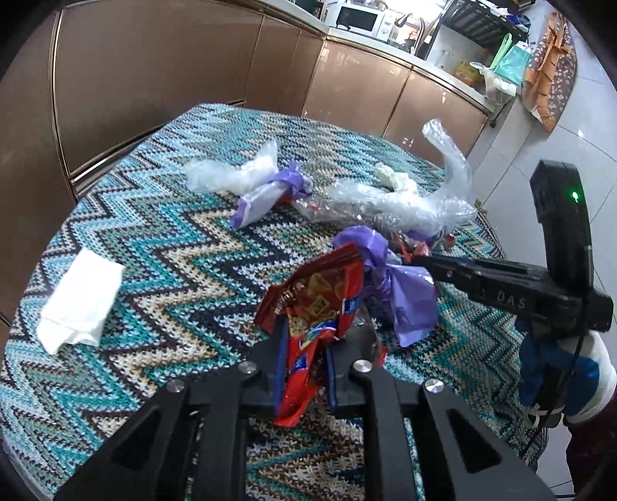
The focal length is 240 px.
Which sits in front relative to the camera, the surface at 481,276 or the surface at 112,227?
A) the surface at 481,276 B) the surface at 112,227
A
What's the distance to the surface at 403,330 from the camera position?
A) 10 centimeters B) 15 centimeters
B
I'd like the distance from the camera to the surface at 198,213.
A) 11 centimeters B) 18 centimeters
B
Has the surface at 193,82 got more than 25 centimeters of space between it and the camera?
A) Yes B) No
A
